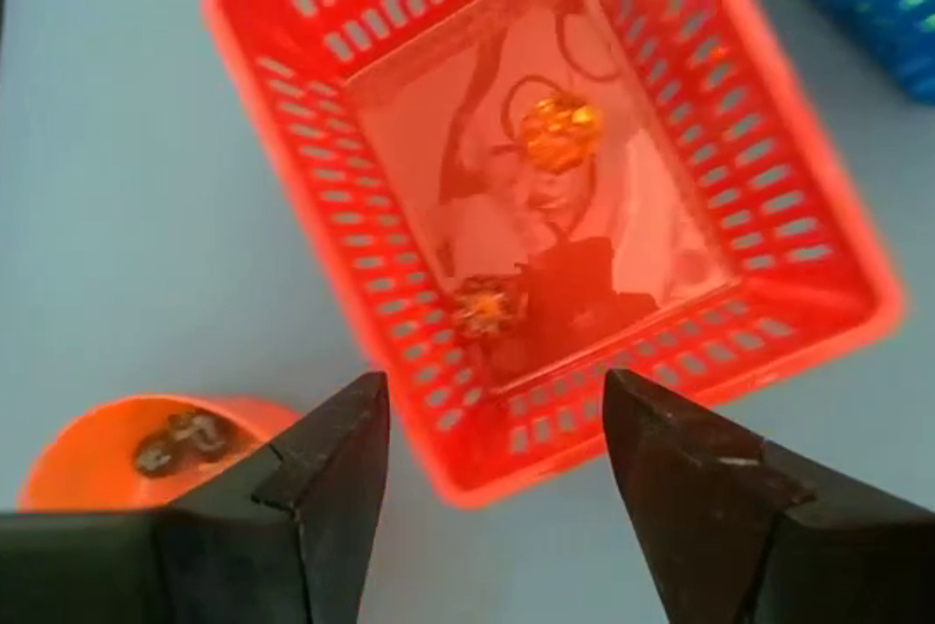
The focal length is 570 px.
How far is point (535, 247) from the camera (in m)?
0.187
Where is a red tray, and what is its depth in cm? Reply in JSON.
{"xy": [764, 208], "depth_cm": 14.6}
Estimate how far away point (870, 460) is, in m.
0.171
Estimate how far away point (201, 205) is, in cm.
21.5
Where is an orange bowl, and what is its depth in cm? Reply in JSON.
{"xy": [125, 455], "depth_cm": 20.2}
